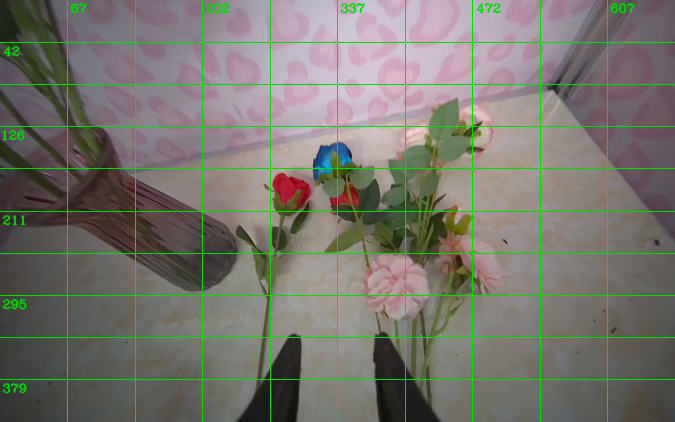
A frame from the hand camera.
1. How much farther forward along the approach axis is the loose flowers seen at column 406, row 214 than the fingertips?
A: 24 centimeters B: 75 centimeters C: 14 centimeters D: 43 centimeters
A
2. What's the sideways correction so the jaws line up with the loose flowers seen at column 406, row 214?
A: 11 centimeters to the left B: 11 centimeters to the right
B
